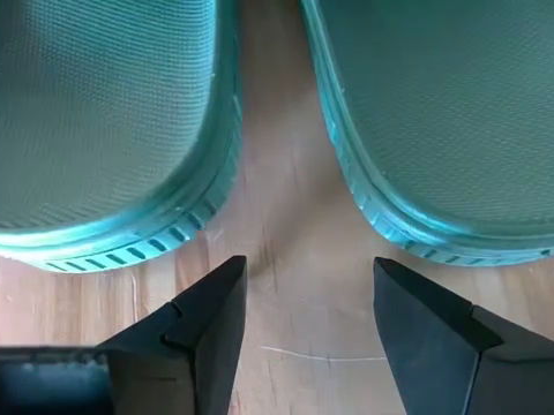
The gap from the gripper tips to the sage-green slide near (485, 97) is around 0.07 m.
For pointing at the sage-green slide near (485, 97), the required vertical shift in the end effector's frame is up.
